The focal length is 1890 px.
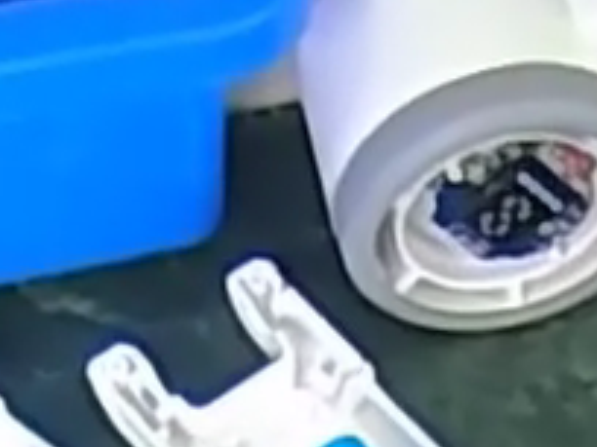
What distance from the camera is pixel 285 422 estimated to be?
33.5 centimetres

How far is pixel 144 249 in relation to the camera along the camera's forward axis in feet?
1.152

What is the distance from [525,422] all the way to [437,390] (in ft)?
0.056

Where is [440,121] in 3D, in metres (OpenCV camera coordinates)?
(0.024, -0.017, 0.316)

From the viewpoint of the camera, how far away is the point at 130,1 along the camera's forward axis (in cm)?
30.1

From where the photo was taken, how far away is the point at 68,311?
1.172ft

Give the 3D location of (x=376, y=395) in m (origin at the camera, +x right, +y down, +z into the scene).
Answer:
(0.014, 0.031, 0.335)

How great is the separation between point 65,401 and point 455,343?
7.1 centimetres

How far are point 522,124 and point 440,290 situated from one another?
40 millimetres

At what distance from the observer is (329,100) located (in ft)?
1.107

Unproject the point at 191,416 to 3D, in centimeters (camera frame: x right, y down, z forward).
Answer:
(-1.9, 3.4, 33.2)

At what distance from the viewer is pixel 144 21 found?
0.301 m

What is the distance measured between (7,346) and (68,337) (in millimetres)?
11

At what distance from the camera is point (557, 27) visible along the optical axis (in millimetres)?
325

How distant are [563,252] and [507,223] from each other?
1.6cm

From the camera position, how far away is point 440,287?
0.341 m

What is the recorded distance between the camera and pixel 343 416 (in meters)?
0.335
